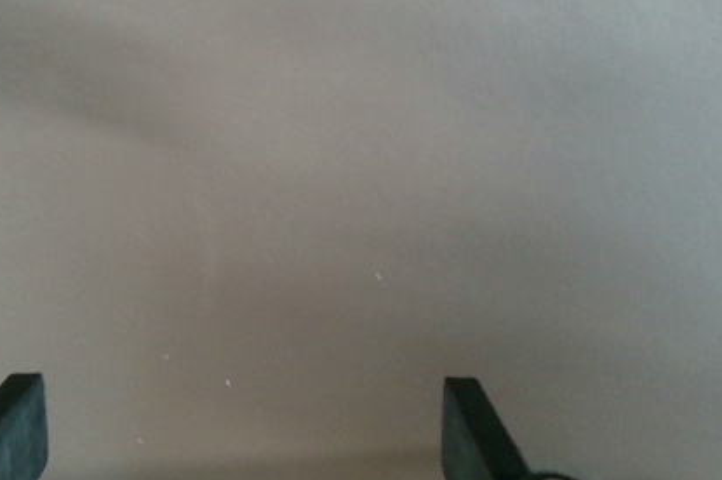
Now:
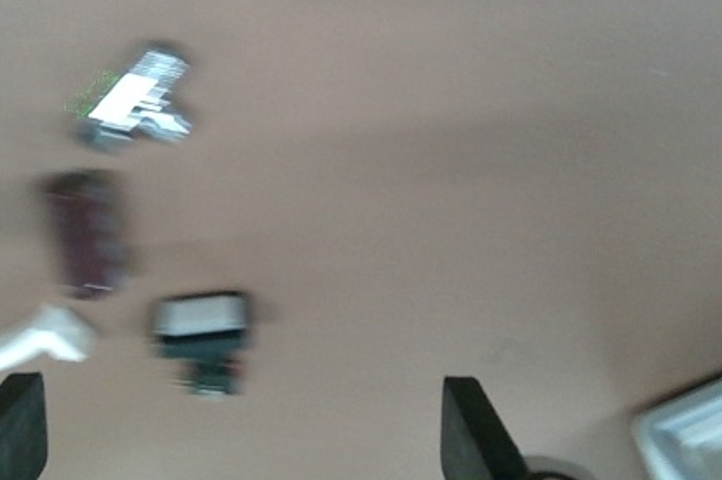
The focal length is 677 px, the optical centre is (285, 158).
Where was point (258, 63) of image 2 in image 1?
out of view
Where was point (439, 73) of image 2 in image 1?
[2, 318]
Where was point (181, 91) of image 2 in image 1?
out of view
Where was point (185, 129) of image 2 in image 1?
out of view
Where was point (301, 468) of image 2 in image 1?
out of view
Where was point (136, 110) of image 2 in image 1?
out of view
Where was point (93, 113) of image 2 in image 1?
out of view
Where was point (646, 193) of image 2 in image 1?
out of view
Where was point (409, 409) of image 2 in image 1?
out of view
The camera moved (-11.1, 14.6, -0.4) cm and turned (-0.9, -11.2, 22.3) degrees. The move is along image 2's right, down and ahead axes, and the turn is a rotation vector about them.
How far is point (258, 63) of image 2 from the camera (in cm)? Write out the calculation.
Match in image 1: out of view, so can't triangulate
Estimated depth: about 33.0 cm
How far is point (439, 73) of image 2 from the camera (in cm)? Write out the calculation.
Match in image 1: (2, 318)
Lens distortion: small
Without the rotation = (2, 318) rotated by (0.9, 11.2, -22.3) degrees = (219, 365)
Shift in y = 365 - 73 = 292 px
Pixels from centre = 365 - 158 = 207 px
Depth = (focal length * move down - pixels from centre * move ahead) / shift = (677 * 14.6 - 207 * (-0.4)) / 292 = (9884.2 - (-82.8)) / 292 = 9967 / 292 = 34.1 cm
